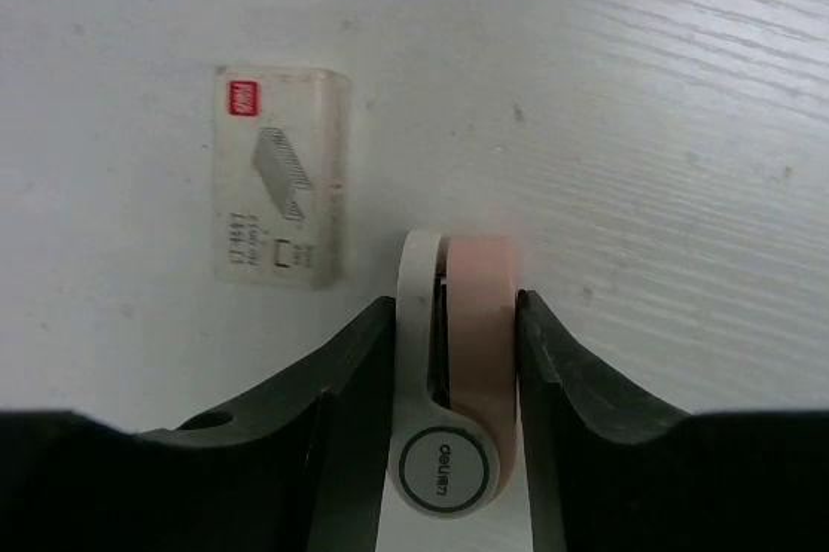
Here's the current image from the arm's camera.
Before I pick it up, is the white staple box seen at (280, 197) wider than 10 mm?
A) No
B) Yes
B

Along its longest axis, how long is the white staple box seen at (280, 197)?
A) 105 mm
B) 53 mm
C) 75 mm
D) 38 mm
B

